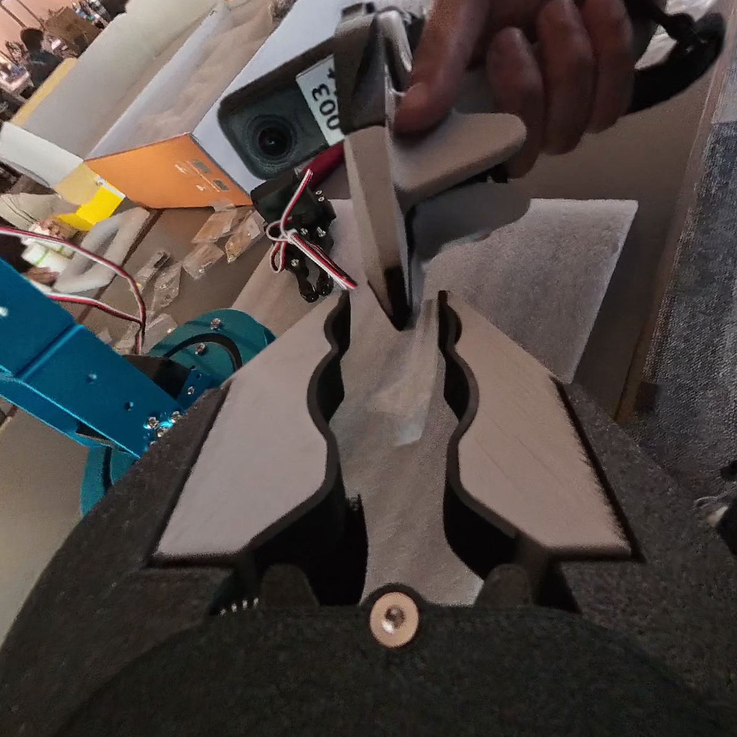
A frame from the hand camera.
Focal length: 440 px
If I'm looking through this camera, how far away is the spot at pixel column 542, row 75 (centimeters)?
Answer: 15.7cm.
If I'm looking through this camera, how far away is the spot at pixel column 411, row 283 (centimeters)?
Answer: 14.2cm.
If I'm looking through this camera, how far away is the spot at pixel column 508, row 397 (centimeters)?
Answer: 8.9cm.
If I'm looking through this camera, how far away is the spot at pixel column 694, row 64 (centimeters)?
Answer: 15.5cm.
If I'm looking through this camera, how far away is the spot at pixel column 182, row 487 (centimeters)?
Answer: 7.6cm.
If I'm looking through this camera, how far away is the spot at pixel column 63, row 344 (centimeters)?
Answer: 15.7cm.
